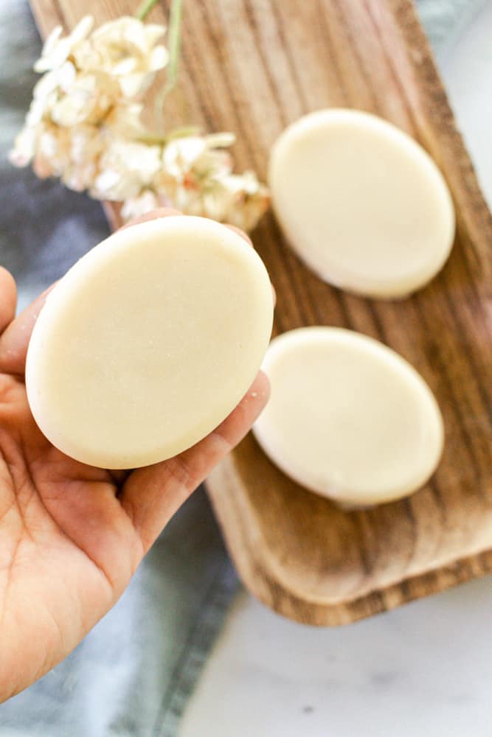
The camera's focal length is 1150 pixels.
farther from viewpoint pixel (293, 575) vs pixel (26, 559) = Pixel (293, 575)
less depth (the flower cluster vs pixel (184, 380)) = Pixel (184, 380)
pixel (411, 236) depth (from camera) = 19.9 inches
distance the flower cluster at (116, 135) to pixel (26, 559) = 6.6 inches
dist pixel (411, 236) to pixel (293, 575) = 6.2 inches
